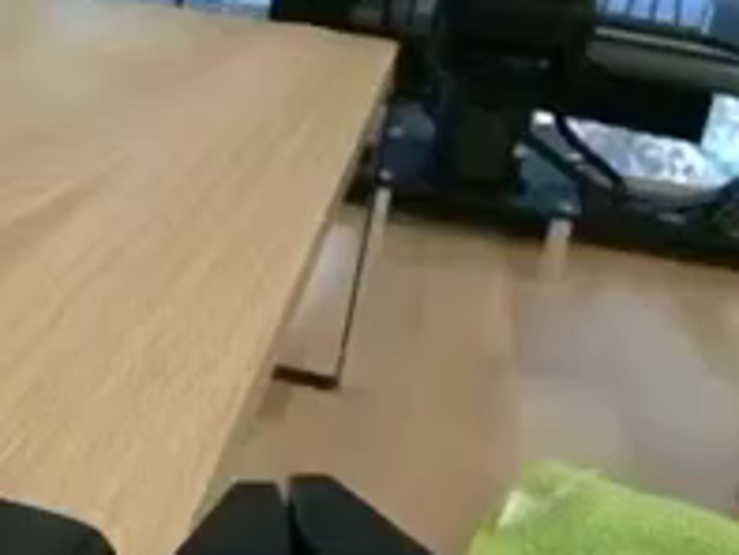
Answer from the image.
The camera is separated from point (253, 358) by 19.3 centimeters.
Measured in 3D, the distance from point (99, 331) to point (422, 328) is 41.8 centimeters.
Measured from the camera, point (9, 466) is 15.0 centimeters away.
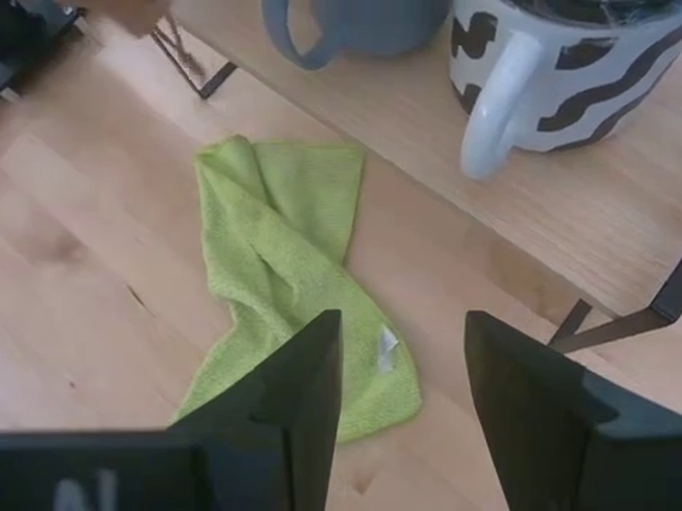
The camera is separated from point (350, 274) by 38.8 centimeters.
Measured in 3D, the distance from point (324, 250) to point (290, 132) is 13.0 centimeters.
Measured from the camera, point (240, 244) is 39.6 centimeters away.
